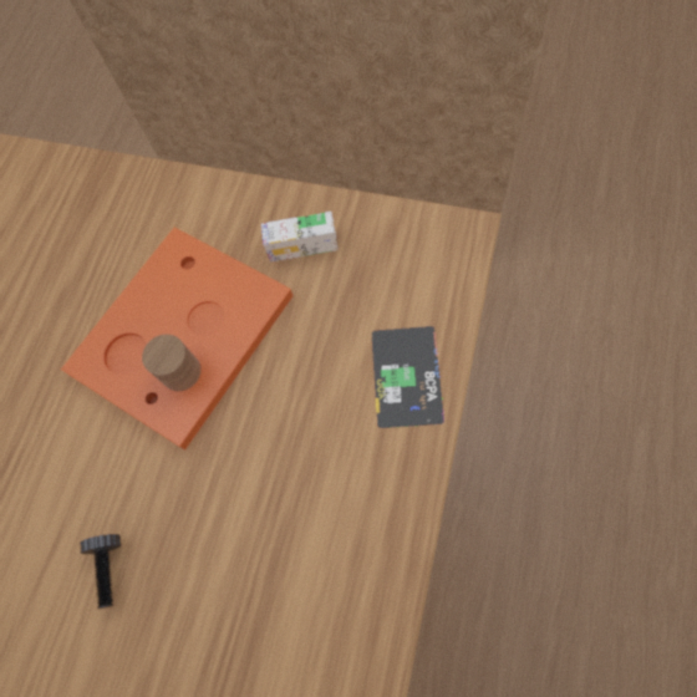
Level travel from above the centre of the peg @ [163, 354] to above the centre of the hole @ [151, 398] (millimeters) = 32
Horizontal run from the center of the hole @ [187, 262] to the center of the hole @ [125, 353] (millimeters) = 97
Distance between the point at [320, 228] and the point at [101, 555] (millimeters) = 314
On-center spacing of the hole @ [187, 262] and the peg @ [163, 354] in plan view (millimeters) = 104
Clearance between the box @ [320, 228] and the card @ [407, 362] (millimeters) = 87
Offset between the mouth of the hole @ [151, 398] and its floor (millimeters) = 12
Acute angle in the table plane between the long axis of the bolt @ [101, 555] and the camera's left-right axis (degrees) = 77
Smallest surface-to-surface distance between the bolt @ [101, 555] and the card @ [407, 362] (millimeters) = 216
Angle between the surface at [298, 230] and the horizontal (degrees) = 1
